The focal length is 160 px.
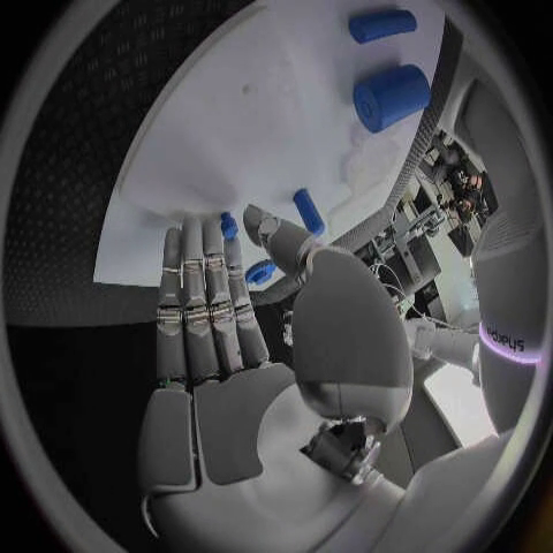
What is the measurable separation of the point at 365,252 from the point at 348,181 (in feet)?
4.323

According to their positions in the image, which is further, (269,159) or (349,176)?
(349,176)

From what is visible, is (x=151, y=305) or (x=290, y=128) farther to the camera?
(x=151, y=305)

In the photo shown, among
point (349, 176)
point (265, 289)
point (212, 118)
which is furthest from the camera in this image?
point (265, 289)

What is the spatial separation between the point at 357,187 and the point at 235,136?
0.593 ft

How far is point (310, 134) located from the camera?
101 millimetres

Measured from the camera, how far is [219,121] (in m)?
0.067

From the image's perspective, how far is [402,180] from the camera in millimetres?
251

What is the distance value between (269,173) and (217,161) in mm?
45

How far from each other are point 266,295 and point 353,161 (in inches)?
17.81

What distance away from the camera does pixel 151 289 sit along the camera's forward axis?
178mm

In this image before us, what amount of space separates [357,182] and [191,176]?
7.78 inches

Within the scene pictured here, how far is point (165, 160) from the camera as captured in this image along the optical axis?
67 mm

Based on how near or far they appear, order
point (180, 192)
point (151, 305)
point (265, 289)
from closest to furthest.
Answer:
point (180, 192), point (151, 305), point (265, 289)

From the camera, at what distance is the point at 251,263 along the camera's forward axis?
25.2 cm

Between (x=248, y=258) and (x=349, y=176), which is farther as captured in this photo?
(x=248, y=258)

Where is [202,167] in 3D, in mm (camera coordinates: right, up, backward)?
(-46, 55, -84)

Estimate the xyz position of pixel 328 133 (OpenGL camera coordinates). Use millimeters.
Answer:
(46, 95, -105)

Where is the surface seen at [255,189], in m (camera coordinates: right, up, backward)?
(-0.016, 0.057, -0.123)

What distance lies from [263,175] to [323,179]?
0.077 metres

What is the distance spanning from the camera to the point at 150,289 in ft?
0.576

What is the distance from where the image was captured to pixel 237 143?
0.083 metres

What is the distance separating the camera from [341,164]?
5.69 inches
